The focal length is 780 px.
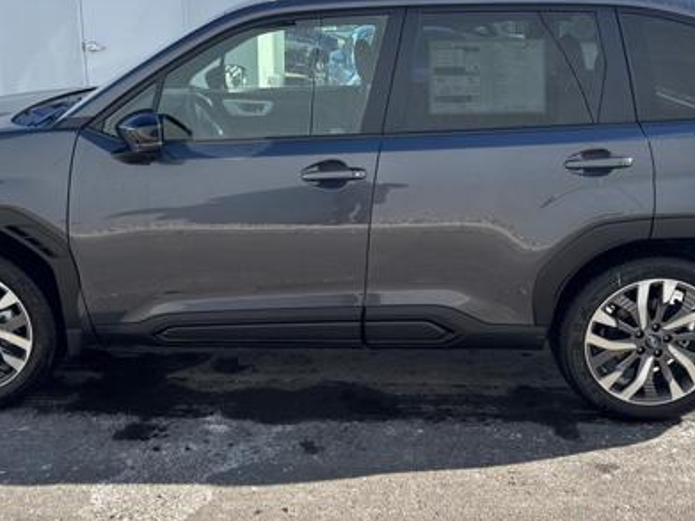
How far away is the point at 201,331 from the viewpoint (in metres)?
3.45

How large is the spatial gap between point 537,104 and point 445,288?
0.87m

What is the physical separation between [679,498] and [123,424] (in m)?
2.32

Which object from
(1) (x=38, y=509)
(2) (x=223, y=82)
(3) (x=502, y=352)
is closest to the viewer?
(1) (x=38, y=509)

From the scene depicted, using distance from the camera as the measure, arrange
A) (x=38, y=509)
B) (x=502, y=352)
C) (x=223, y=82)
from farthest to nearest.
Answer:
(x=502, y=352) > (x=223, y=82) > (x=38, y=509)

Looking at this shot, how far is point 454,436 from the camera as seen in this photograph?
3.46 meters

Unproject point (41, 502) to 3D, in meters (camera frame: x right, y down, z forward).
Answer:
(-1.15, 0.90, 2.98)

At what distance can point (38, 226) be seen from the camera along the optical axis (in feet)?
10.9

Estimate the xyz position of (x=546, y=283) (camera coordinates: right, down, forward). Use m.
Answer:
(0.85, 0.10, 3.37)

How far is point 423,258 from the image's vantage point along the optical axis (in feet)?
10.9

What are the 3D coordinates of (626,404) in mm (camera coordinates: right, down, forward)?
(1239, 637, 3536)

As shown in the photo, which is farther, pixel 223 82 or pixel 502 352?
pixel 502 352

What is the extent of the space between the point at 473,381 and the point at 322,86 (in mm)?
1672

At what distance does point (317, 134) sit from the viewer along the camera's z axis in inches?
130

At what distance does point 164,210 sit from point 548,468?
74.7 inches

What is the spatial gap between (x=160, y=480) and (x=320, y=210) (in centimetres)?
125

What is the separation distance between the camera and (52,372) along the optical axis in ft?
13.1

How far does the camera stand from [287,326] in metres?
3.44

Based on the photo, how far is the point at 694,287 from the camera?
3.39 meters

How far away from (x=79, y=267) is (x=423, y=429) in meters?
1.66

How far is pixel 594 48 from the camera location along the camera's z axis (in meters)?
3.30

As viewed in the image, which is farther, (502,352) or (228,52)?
(502,352)

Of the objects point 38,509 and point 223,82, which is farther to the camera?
point 223,82
